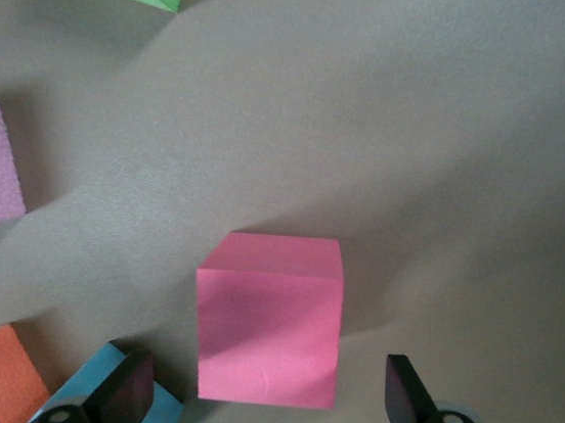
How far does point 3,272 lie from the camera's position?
234 millimetres

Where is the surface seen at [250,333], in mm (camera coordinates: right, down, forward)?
(-13, 51, 163)

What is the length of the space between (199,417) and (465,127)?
0.746 ft

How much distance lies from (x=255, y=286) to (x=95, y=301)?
125 mm

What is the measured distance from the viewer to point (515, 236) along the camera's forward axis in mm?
203

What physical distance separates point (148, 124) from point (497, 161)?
7.07 inches

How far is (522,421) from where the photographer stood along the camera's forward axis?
0.224 meters

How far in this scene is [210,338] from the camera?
0.542 ft

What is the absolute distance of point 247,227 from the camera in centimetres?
21.5

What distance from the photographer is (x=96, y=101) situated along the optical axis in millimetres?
209

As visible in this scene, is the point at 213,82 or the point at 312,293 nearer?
the point at 312,293

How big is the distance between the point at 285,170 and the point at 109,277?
11.9 cm

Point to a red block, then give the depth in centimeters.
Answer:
(268,320), 16.1 centimeters

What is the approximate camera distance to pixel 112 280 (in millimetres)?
229

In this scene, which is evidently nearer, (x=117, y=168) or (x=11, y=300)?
(x=117, y=168)

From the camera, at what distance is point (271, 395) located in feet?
0.551

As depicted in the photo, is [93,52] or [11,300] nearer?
[93,52]

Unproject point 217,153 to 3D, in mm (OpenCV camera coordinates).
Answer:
(-34, -30, 209)
